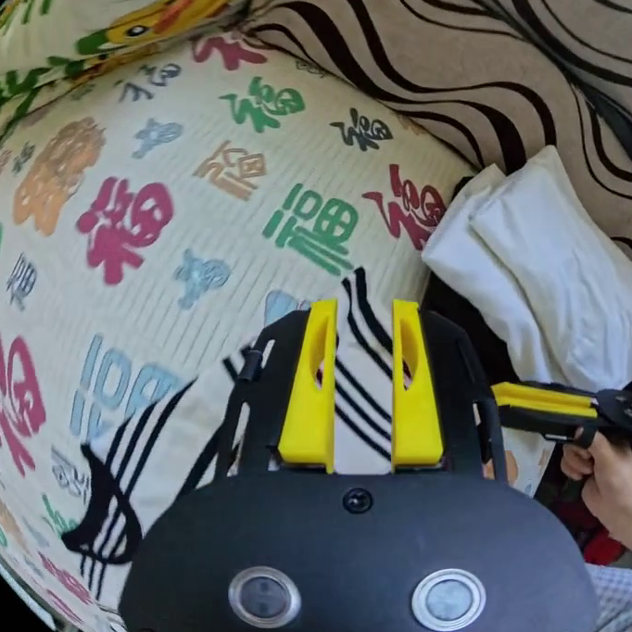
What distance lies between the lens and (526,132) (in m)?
0.205

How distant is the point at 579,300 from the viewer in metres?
0.175

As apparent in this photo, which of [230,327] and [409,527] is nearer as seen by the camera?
[409,527]

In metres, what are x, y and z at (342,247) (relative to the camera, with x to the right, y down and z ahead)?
(0.026, -0.070, 0.262)

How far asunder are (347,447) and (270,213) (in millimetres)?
244

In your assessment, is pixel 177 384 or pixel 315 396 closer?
pixel 315 396

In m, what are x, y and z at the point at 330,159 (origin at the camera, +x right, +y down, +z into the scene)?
(0.011, -0.181, 0.272)

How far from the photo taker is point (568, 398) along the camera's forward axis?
148mm

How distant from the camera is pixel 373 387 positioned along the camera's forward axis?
0.249 meters

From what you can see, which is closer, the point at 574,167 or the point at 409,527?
the point at 409,527

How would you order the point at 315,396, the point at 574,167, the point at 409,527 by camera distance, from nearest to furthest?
the point at 409,527
the point at 315,396
the point at 574,167

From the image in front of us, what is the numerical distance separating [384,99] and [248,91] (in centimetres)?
19.1

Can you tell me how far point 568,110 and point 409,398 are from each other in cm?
39.9

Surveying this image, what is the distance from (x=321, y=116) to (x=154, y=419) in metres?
0.386

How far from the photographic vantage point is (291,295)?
0.813ft

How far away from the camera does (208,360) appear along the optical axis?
228mm

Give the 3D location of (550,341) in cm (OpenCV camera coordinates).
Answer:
(23.0, 3.1, 18.8)

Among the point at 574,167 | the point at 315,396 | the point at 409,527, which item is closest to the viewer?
the point at 409,527

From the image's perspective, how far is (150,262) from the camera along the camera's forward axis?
0.228m

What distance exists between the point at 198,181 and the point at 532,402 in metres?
0.388

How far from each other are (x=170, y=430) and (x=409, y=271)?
29.1cm

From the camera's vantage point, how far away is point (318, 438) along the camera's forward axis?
0.068 meters

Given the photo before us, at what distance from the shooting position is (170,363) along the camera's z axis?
0.728 feet
